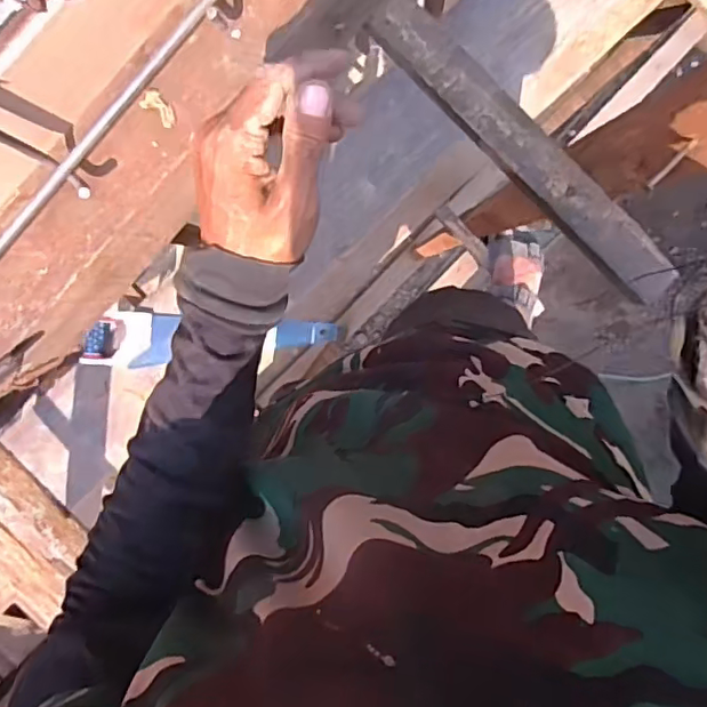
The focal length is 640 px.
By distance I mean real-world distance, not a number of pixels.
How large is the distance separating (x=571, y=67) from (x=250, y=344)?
1.174m

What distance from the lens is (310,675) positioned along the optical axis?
0.222 m

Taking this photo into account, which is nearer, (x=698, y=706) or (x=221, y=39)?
(x=698, y=706)

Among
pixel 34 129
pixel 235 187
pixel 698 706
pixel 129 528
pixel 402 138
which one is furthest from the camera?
pixel 402 138

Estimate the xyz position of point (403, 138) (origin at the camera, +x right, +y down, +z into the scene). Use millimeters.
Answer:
(103, -440, 1282)

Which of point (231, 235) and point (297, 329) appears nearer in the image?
point (231, 235)

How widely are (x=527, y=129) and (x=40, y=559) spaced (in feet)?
1.858

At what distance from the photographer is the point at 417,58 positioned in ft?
1.905

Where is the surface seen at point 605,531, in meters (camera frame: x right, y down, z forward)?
(0.097, 0.068, 0.250)

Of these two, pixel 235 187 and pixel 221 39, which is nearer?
pixel 235 187

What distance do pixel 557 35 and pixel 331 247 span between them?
618mm

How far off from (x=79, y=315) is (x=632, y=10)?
1226 millimetres

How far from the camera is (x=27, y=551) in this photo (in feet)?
1.747

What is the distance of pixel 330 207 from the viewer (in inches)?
51.00

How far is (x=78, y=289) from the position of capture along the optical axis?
52.0 centimetres

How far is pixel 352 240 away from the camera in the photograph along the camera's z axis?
1324mm

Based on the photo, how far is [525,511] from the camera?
27.6 centimetres

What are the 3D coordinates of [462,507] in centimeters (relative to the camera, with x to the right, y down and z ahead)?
(5.1, 7.2, 30.4)

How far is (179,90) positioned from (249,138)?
22.1 centimetres

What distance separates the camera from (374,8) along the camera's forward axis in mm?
559

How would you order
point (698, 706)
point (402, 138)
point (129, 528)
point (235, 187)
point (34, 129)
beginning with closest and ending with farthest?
point (698, 706)
point (235, 187)
point (129, 528)
point (34, 129)
point (402, 138)

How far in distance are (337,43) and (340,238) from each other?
2.534 feet

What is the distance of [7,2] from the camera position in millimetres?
338
